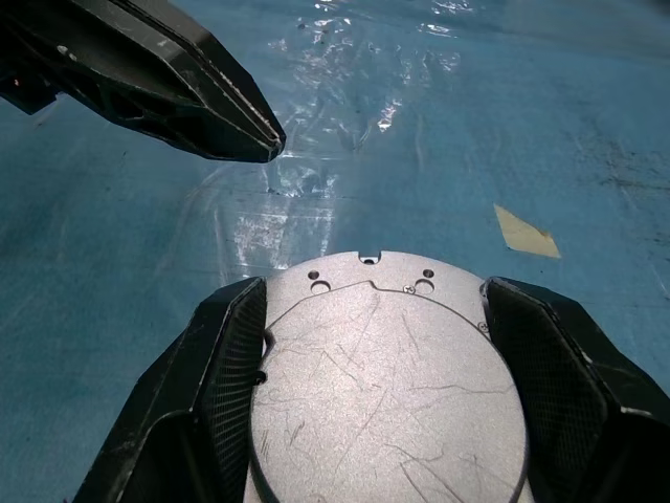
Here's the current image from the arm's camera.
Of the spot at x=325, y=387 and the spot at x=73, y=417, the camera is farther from the spot at x=73, y=417.
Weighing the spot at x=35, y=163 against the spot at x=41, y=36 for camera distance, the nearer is the spot at x=41, y=36.
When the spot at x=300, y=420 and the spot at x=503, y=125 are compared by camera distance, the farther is the spot at x=503, y=125.
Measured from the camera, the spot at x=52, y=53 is 0.091 meters away.
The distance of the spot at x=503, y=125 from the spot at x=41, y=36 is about 0.230 meters.
